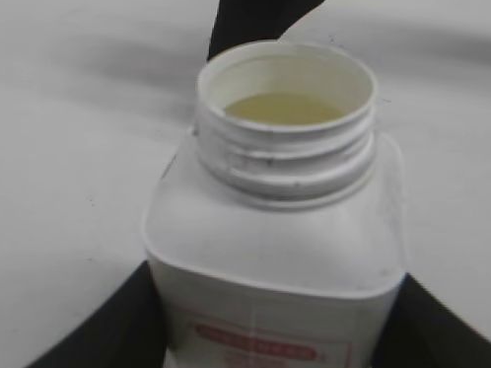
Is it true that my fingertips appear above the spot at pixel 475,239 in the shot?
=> no
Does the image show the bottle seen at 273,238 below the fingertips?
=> no
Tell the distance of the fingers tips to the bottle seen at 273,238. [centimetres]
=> about 3.3 centimetres
